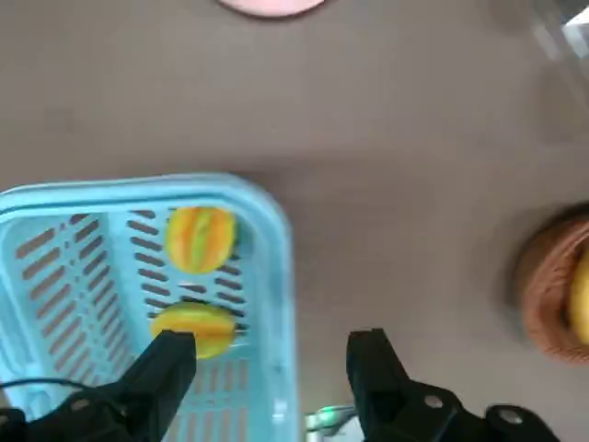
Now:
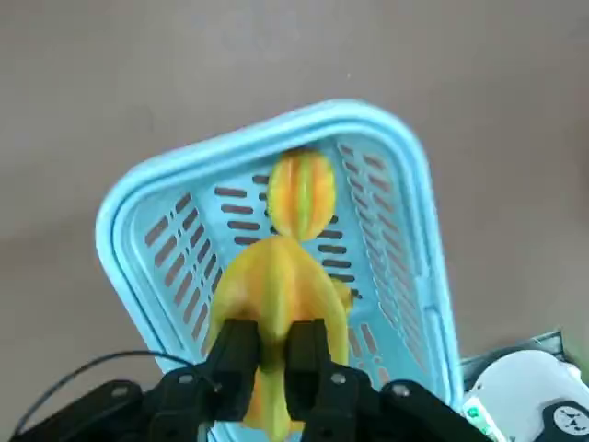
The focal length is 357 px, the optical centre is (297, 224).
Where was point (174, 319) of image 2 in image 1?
[30, 334]
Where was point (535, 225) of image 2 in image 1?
[416, 301]
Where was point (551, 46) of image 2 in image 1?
[453, 155]
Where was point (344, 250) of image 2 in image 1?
[240, 287]
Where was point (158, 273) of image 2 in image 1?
[24, 286]
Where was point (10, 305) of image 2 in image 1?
out of view
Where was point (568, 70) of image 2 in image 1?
[464, 178]
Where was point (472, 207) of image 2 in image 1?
[364, 274]
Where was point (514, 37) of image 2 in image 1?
[425, 139]
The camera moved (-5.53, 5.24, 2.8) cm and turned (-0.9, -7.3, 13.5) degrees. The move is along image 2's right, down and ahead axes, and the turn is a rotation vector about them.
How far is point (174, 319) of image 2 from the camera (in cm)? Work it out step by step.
In image 1: (30, 334)
Lens distortion: small
Corrected for the turn = (30, 334) rotated by (0.9, 7.3, -13.5) degrees = (125, 369)
Disparity in y = 369 − 319 = 50 px
Pixels from centre = 369 − 224 = 145 px
Depth = (focal length × move down − pixels from centre × move ahead) ÷ disparity = (357 × 5.24 − 145 × 2.8) ÷ 50 = (1870.68 − 406) ÷ 50 = 1464.68 ÷ 50 = 29.3 cm
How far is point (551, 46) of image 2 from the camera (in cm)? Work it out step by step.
In image 1: (453, 155)
Lens distortion: small
Corrected for the turn = (453, 155) rotated by (0.9, 7.3, -13.5) degrees = (488, 102)
Disparity in x = 488 − 551 = -63 px
Pixels from centre = 488 − 297 = 191 px
Depth = (focal length × move right − pixels from centre × move ahead) ÷ disparity = (357 × (-5.53) − 191 × 2.8) ÷ (-63) = (-1974.21 − 534.8) ÷ (-63) = -2509.01 ÷ (-63) = 39.8 cm
